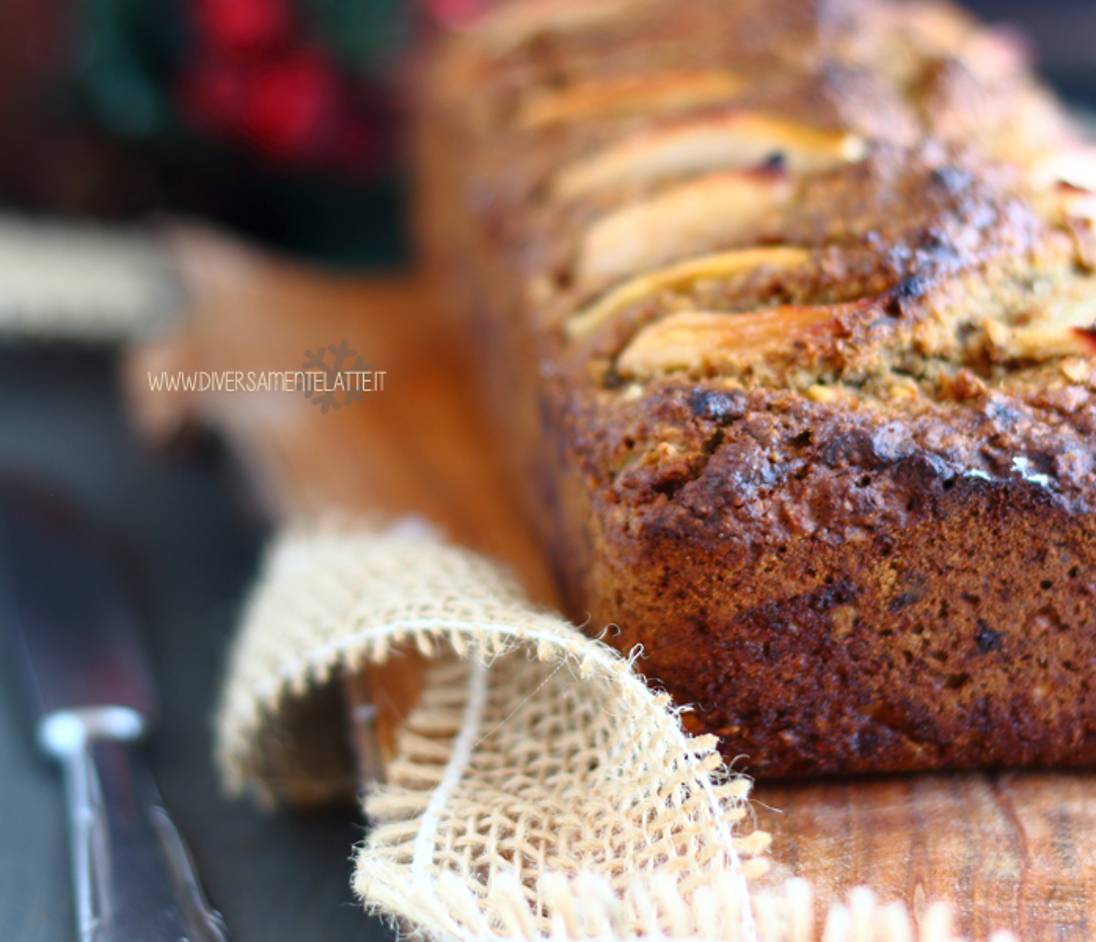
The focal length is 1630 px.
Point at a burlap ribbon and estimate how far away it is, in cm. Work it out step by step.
Position in the image: (492, 752)
Edge pixels: (256, 597), (751, 922)
Apparent span = √((751 - 256)² + (922 - 597)²) = 592 px
Physical span ≈ 9.6 cm
Depth = focal length × physical span / apparent span = 1630 × 9.6 / 592 = 26.4 cm
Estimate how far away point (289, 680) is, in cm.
28.1
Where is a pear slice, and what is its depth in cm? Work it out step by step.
Position in the image: (708, 153)
Edge pixels: (558, 175), (859, 137)
Apparent span = √((859 - 558)² + (175 - 137)²) = 303 px
Physical span ≈ 6.0 cm
Depth = focal length × physical span / apparent span = 1630 × 6.0 / 303 = 32.3 cm
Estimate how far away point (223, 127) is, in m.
0.470
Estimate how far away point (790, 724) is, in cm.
26.9
